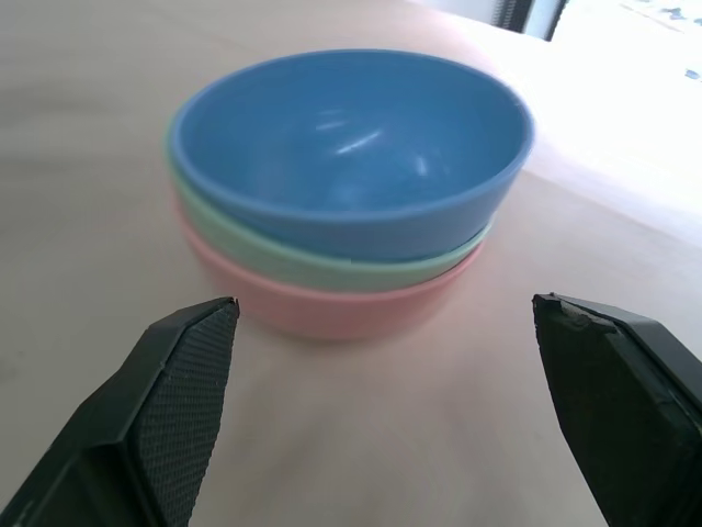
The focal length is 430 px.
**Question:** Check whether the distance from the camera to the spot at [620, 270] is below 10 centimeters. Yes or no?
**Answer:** No.

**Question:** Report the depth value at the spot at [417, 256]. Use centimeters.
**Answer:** 15.2 centimeters.

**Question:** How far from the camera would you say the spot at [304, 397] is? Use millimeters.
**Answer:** 165 millimeters.

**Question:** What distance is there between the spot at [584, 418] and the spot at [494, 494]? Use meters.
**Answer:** 0.073 meters.

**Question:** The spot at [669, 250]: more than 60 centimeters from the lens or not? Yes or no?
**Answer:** No.

